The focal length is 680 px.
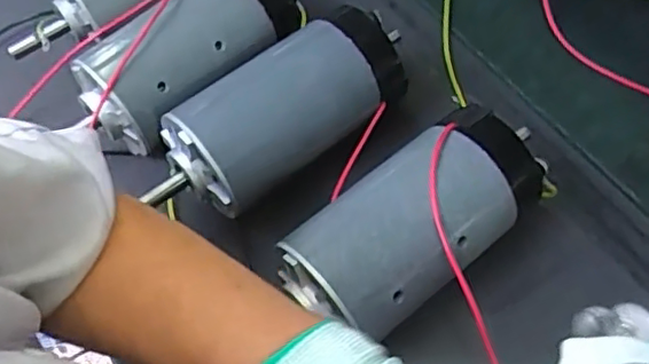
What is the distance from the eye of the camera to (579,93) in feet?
1.685

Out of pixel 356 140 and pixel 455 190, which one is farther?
pixel 356 140

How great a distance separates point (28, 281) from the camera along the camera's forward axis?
11.33 inches

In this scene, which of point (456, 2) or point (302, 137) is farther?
point (456, 2)

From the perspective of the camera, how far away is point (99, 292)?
0.301m

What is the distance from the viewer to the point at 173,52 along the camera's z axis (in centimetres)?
46.8

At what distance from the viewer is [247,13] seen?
483 mm

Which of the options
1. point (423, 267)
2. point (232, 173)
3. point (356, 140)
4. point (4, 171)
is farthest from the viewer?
point (356, 140)

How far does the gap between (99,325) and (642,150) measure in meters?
0.383

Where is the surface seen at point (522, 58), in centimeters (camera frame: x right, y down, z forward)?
(15.6, -9.7, 53.4)

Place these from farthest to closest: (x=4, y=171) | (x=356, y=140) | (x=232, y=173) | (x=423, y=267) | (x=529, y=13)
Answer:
1. (x=529, y=13)
2. (x=356, y=140)
3. (x=232, y=173)
4. (x=423, y=267)
5. (x=4, y=171)

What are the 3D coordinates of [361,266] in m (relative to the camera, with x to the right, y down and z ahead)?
(0.020, 0.045, 0.364)

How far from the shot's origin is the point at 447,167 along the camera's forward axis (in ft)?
1.290

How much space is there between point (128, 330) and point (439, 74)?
0.324 metres

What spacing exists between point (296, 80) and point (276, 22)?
95 mm

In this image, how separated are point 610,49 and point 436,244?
10.56 inches

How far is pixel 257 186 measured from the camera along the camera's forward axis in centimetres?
44.5

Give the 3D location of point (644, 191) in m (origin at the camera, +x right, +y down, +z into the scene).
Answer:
(0.219, 0.007, 0.464)

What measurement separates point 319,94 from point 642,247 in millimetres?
235

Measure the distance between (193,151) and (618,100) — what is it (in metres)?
0.315

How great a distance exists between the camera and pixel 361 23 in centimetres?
45.8

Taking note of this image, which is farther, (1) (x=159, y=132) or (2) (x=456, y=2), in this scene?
(2) (x=456, y=2)

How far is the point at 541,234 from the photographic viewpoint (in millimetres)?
444
